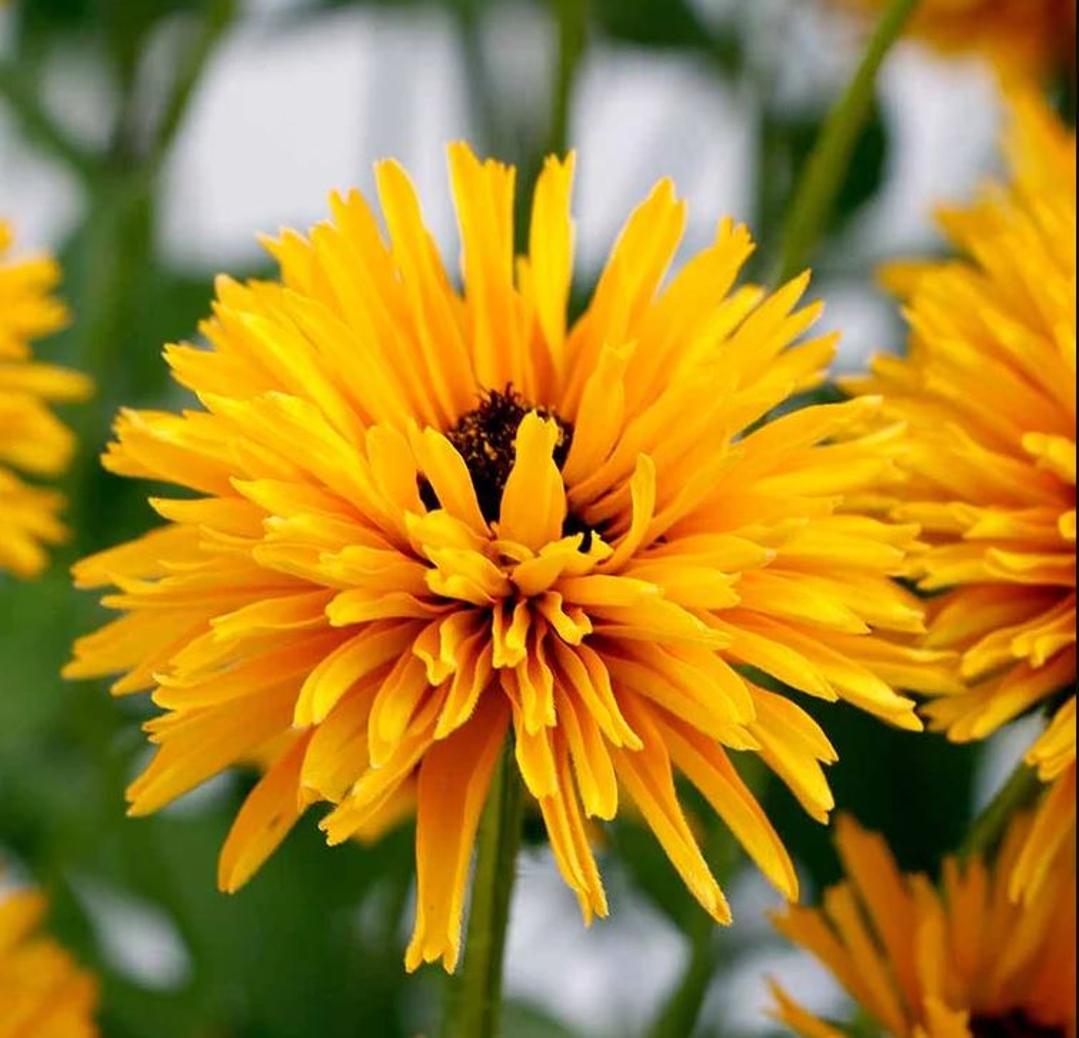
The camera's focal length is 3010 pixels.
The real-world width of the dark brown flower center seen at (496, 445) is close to 1.6 cm.
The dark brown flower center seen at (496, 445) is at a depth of 34.2 cm.
